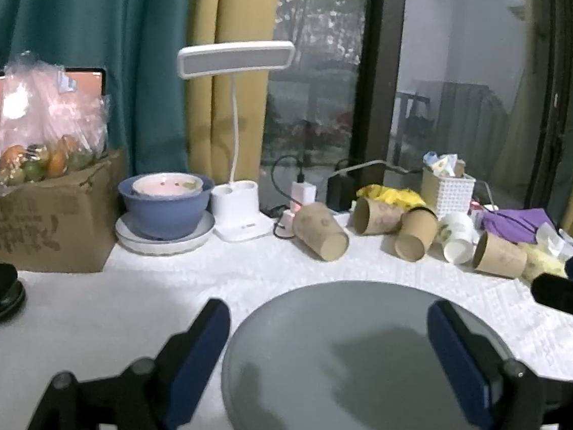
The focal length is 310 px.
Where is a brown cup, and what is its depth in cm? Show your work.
Position in the image: (321, 230)
Edges: (299, 211), (344, 253)
Size in pixels = √((344 − 299)² + (253 − 211)²) = 62 px
Real size ≈ 10.0 cm
Depth = focal length × real size / size in pixels = 310 × 10.0 / 62 = 50.0 cm
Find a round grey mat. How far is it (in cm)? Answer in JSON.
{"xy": [363, 383], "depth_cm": 26.3}
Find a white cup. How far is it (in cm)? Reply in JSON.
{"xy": [457, 237], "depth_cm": 49.7}
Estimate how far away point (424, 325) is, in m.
0.351
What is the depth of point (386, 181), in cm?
78.2
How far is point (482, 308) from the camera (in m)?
0.393
